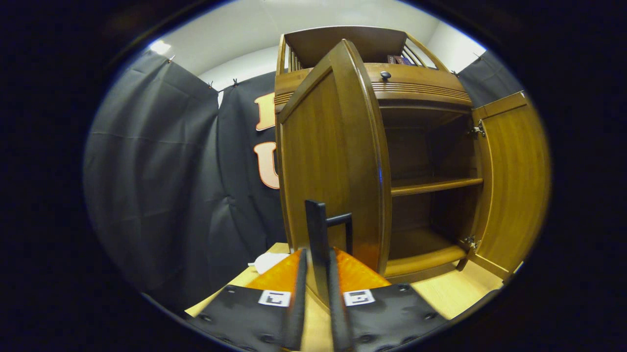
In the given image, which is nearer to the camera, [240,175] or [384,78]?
[384,78]

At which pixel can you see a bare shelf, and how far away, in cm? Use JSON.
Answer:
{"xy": [436, 186], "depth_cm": 29.9}

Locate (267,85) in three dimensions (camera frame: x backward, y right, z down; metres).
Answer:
(-0.909, -0.328, -0.761)

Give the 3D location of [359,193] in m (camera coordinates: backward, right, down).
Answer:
(-0.145, 0.044, 0.016)

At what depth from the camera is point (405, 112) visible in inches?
13.23

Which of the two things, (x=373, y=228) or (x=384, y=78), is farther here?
(x=384, y=78)

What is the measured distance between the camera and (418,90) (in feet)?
0.887

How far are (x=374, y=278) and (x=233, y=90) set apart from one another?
149.1cm

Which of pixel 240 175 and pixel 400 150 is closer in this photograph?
pixel 400 150

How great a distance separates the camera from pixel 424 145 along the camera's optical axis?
58.9 centimetres

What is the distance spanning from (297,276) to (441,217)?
0.740 meters

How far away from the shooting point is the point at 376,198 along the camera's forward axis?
127mm

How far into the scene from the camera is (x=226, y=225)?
2.857 feet

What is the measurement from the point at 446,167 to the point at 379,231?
23.82 inches

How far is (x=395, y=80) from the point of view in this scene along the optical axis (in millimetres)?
284

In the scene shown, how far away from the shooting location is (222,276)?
70.8cm

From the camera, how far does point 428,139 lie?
573mm

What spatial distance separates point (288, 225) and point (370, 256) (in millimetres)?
269
